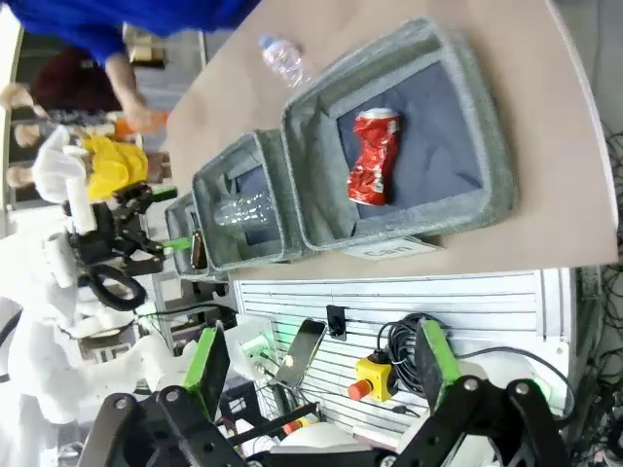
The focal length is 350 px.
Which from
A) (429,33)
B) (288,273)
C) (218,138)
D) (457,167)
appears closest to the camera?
(429,33)

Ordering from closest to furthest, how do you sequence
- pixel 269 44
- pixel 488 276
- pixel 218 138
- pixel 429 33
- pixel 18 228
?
pixel 429 33, pixel 488 276, pixel 269 44, pixel 218 138, pixel 18 228

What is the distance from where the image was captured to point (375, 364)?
2.247 feet

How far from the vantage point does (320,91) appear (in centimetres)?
45.8

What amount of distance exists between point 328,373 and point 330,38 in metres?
0.765

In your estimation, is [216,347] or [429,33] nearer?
[216,347]

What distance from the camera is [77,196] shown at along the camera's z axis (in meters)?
0.369

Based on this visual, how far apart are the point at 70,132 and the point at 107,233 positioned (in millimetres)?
2335

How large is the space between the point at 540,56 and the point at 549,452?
0.373m

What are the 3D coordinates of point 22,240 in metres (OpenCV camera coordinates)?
(-0.433, 0.001, 0.401)

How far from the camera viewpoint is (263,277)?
0.779m

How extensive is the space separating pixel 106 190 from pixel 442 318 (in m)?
2.417

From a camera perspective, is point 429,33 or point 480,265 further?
point 480,265

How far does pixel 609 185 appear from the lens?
0.820ft

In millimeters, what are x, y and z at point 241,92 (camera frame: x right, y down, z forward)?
(-159, -332, 737)

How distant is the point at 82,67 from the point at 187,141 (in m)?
1.315

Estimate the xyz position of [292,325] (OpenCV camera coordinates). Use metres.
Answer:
(-0.055, 0.240, 0.970)

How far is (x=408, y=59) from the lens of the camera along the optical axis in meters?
0.385

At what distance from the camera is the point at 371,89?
0.451 meters

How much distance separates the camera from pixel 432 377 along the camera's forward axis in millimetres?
116

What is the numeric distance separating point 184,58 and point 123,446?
3387 millimetres

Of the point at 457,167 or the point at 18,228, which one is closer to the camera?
the point at 457,167

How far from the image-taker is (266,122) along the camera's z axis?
68.1cm
